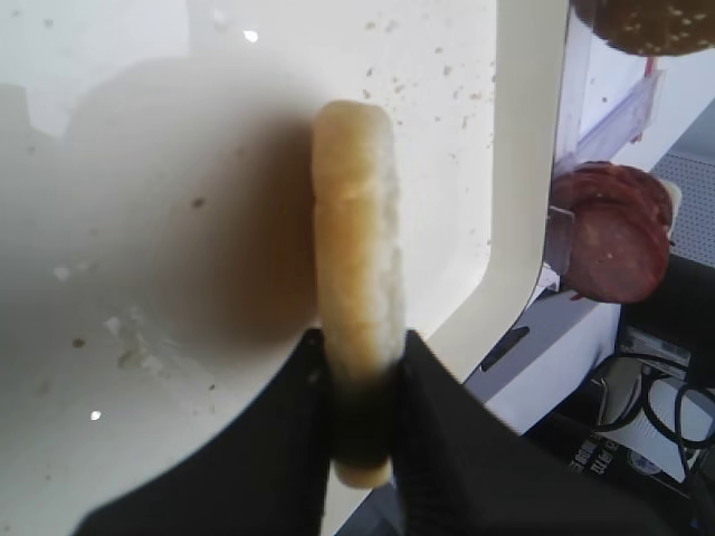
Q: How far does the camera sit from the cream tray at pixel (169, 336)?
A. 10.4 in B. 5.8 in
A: B
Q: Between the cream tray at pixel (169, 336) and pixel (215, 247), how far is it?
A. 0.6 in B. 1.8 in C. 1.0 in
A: C
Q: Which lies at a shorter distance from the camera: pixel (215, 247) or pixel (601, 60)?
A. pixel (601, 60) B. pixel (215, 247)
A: B
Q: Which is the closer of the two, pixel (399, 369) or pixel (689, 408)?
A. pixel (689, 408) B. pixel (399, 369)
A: B
